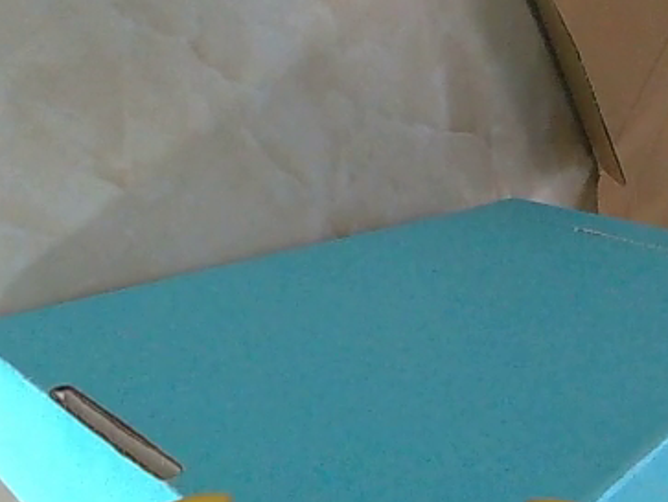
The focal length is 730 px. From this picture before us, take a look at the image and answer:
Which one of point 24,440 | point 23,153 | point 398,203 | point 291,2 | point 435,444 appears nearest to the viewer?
point 435,444

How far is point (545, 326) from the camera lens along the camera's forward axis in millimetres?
165

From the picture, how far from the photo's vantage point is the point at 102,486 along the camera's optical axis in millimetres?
123

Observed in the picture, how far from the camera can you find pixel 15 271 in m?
0.17

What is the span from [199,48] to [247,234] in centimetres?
5.6

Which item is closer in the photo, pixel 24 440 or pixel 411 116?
pixel 24 440

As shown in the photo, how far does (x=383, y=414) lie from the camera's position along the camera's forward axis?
12.6 centimetres

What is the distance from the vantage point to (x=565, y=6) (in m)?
0.34

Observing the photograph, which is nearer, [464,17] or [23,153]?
[23,153]

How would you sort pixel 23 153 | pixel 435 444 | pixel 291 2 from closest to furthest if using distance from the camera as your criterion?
pixel 435 444
pixel 23 153
pixel 291 2

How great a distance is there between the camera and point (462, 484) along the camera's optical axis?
10.7 centimetres

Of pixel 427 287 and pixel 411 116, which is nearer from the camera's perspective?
pixel 427 287

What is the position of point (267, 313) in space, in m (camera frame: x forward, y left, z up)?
(0.172, 0.015, -0.015)

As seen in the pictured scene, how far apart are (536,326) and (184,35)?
122 mm

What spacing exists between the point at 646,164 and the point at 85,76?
358 millimetres

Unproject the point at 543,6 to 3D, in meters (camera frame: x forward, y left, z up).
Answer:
(0.306, -0.089, 0.104)

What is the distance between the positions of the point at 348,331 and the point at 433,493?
2.36 inches

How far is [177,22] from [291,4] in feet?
0.14

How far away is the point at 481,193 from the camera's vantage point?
31.3 centimetres

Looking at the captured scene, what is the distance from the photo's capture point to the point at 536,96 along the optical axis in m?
0.34

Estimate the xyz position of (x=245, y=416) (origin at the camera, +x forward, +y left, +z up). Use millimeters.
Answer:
(126, 15, -29)

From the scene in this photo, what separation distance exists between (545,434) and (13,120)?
13.6cm

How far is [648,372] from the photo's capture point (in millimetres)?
144
